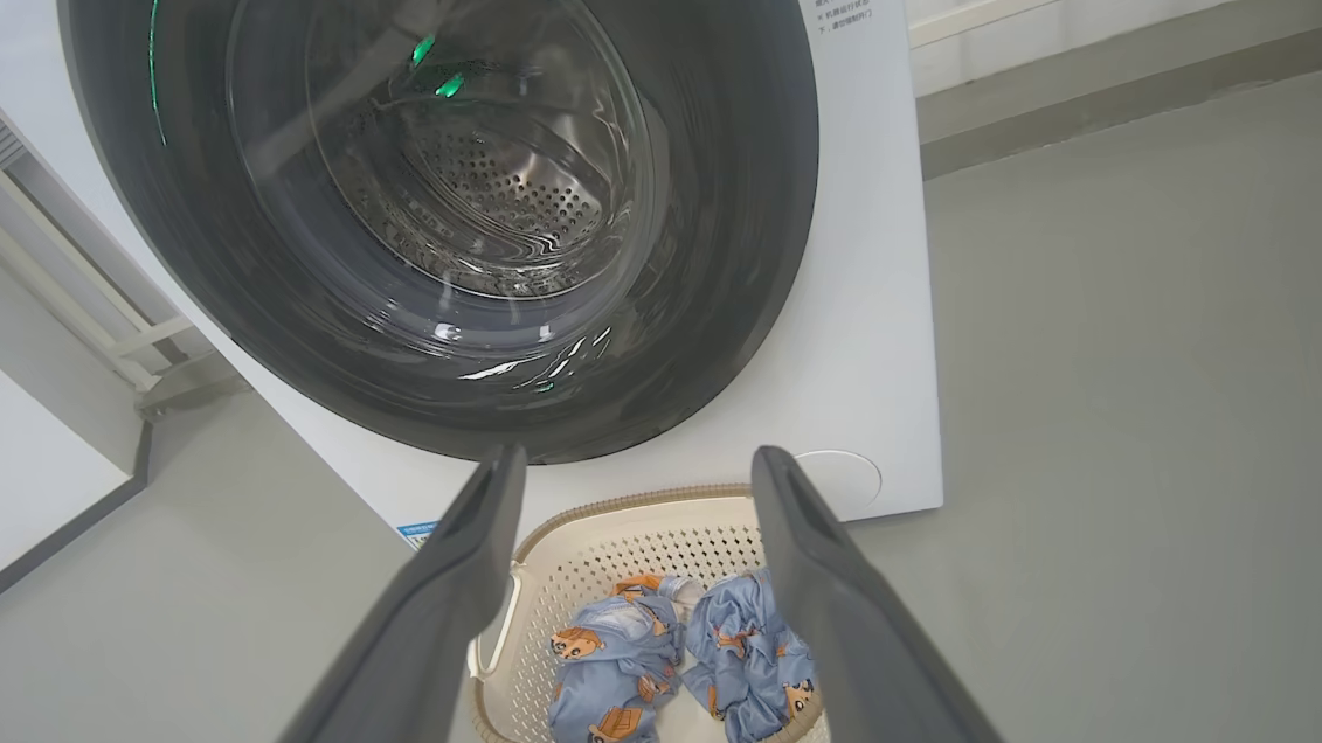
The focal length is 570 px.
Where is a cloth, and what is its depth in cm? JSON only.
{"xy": [618, 647], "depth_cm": 50.2}
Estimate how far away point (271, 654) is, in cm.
80.3
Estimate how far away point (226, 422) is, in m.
1.548
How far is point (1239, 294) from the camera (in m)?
0.620
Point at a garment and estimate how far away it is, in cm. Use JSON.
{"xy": [748, 680], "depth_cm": 46.2}
